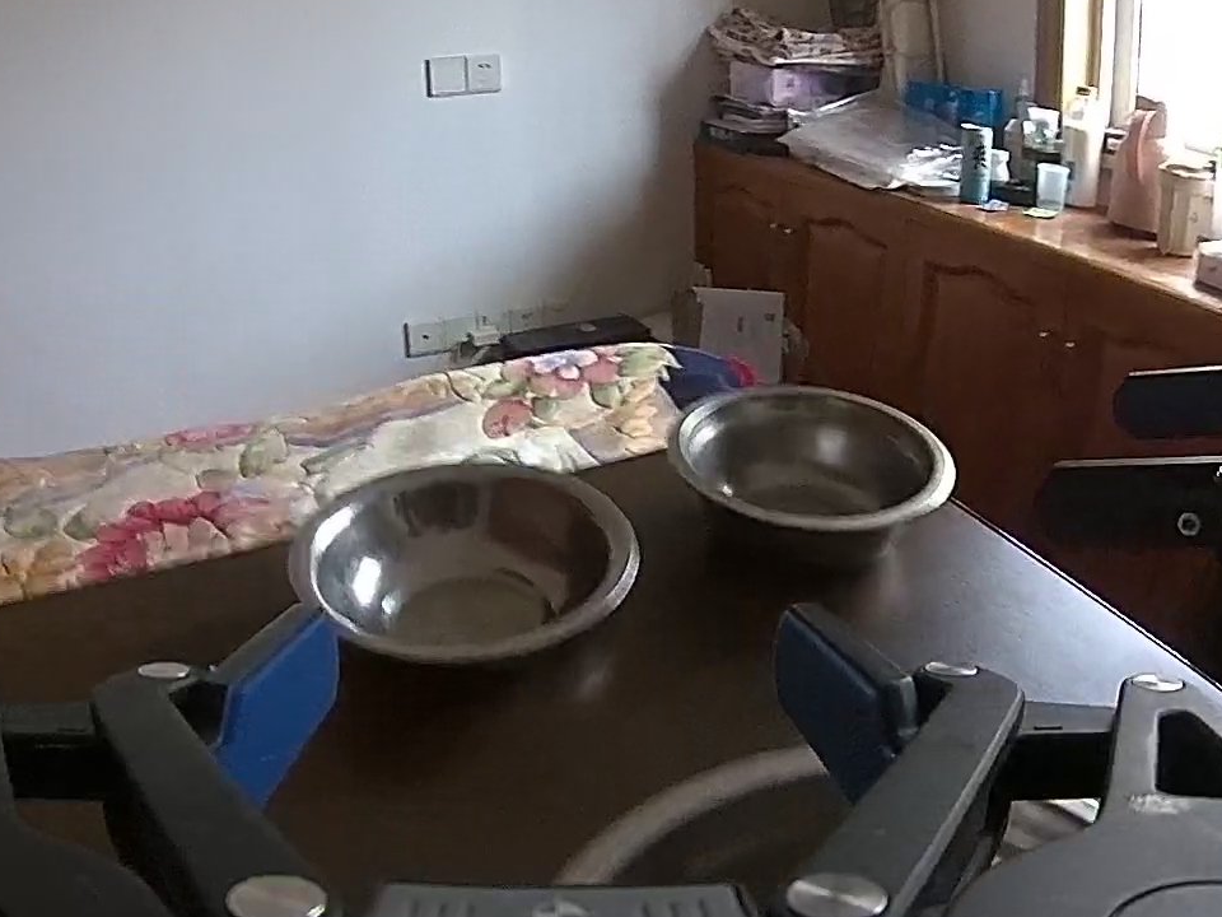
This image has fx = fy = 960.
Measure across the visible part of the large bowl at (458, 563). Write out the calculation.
True span ≈ 13.0 cm
Edges: (290, 563), (637, 563)
Span in pixels = 637 - 290 = 347 px
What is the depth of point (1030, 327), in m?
1.401
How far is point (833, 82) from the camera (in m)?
1.993
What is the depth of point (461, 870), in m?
0.262
